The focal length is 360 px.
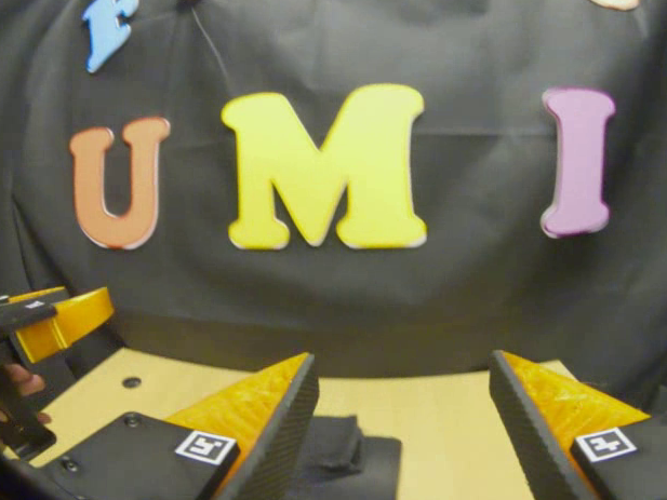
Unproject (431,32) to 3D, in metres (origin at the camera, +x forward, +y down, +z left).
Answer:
(0.506, -0.457, -0.163)

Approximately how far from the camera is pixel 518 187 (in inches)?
21.38

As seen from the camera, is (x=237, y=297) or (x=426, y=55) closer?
(x=426, y=55)

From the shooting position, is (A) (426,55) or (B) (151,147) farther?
(B) (151,147)

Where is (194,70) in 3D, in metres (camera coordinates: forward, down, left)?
(0.590, -0.402, 0.312)

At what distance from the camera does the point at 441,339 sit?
671mm

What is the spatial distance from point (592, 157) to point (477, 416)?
60.3cm

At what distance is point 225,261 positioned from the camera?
674 mm

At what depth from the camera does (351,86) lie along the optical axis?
55.1 centimetres

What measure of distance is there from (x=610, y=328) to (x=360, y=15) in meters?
0.954

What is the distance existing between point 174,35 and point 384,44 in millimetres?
478

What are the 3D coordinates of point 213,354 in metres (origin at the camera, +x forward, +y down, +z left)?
(0.776, 0.288, 0.300)

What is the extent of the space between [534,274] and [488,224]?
16.3 centimetres

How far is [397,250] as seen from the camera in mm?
611

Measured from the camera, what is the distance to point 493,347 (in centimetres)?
66.7

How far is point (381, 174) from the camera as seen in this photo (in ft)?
1.898

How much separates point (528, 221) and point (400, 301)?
0.294 meters

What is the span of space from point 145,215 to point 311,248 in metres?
0.388

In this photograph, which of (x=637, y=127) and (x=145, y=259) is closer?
(x=637, y=127)

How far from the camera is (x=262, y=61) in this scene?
564mm

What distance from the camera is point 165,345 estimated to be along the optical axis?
0.797 meters
